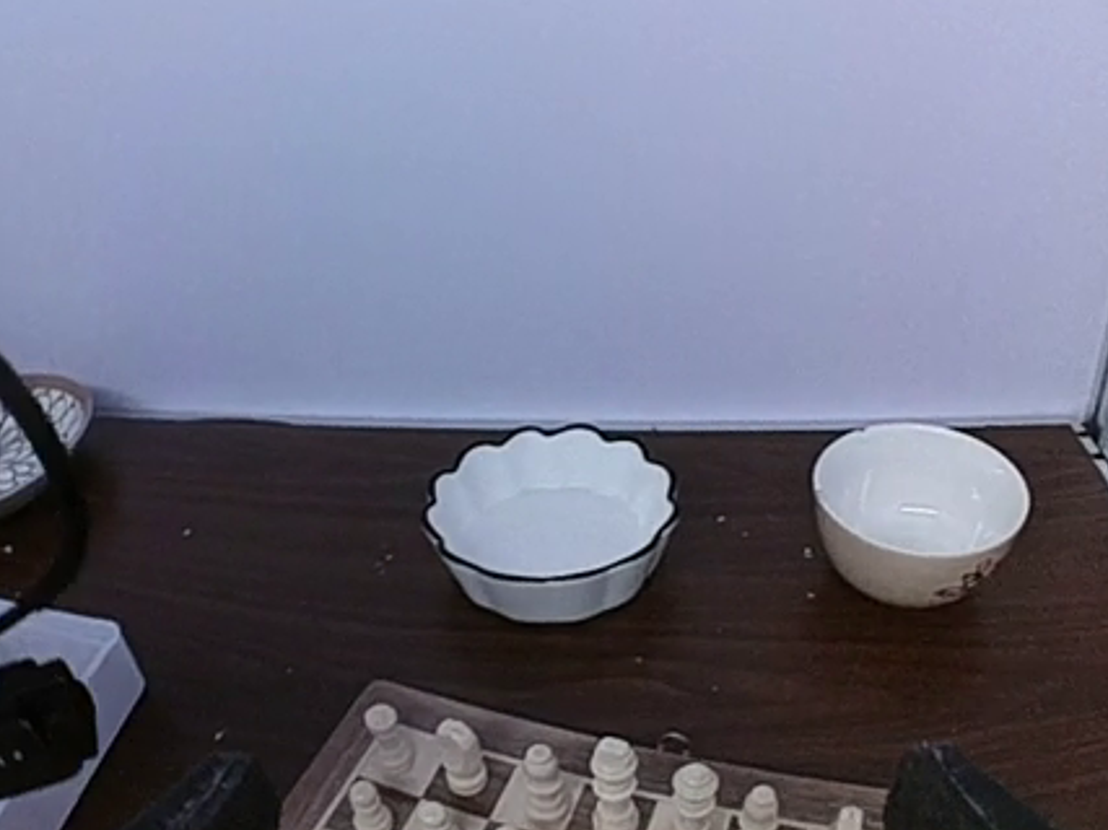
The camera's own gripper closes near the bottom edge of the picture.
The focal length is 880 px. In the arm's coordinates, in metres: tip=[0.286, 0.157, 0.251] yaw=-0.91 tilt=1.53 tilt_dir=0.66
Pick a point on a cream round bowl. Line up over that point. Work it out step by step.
Cream round bowl: pixel (919, 514)
Going straight down, the gripper lands: below the image
Gap right in the image ≈ 0.179 m
Gap up in the image ≈ 0.320 m
Image right, in the arm's axes = (cos(yaw), sin(yaw)) = (cos(-0.91), sin(-0.91)) = (0.614, -0.790)
Image up, in the arm's axes = (-sin(yaw), cos(yaw)) = (0.790, 0.614)
Move = gap right × image right + gap up × image up = 0.179 × (0.614, -0.790) + 0.320 × (0.790, 0.614) = (0.363, 0.055) m
New position = tip + move = (0.286, 0.157) + (0.363, 0.055) = (0.649, 0.212) m
Distance to move = √(0.363² + 0.055²) = 0.367 m
Lined up already (within 0.02 m)? 0.367 ≥ 0.02, so no
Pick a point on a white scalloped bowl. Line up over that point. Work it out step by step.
White scalloped bowl: pixel (551, 522)
Going straight down, the gripper lands: below the image
Gap right in the image ≈ -0.033 m
Gap up in the image ≈ 0.358 m
Image right, in the arm's axes = (cos(yaw), sin(yaw)) = (cos(-0.91), sin(-0.91)) = (0.614, -0.790)
Image up, in the arm's axes = (-sin(yaw), cos(yaw)) = (0.790, 0.614)
Move = gap right × image right + gap up × image up = -0.033 × (0.614, -0.790) + 0.358 × (0.790, 0.614) = (0.263, 0.246) m
New position = tip + move = (0.286, 0.157) + (0.263, 0.246) = (0.549, 0.403) m
Distance to move = √(0.263² + 0.246²) = 0.360 m
Lined up already (within 0.02 m)? 0.360 ≥ 0.02, so no
